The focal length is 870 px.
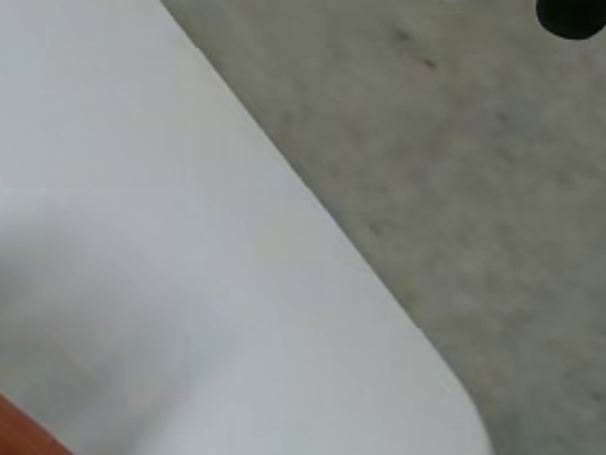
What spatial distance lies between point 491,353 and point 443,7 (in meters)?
0.230

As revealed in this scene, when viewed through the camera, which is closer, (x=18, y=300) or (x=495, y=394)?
(x=18, y=300)

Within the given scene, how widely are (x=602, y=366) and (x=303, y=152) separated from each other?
24.0 cm

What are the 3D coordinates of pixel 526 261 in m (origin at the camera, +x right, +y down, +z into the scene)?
(0.142, 0.023, 0.581)

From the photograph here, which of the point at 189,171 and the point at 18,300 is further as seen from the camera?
the point at 189,171

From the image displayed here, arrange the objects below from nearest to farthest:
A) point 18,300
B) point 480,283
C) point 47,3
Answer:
point 18,300 < point 47,3 < point 480,283

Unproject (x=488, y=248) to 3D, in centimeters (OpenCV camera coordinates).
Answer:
(11.9, 1.5, 58.6)

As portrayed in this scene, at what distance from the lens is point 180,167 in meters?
0.445

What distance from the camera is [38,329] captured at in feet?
0.944

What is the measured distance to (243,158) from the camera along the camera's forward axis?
52.2cm

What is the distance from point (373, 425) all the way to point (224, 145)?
0.594ft

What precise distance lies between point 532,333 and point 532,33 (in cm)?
19.2

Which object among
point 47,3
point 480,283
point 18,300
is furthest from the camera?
point 480,283

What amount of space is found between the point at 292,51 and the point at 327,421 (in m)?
0.267

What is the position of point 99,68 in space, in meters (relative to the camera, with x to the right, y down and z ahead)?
(-0.104, -0.081, 0.438)

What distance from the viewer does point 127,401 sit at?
0.297m

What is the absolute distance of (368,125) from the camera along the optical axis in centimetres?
58.2

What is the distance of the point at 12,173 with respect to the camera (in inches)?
12.72

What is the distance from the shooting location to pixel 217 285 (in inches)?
15.91

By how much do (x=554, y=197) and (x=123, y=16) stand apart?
0.941 ft

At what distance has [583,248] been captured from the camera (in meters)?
0.569

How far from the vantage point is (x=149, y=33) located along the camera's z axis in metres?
0.518
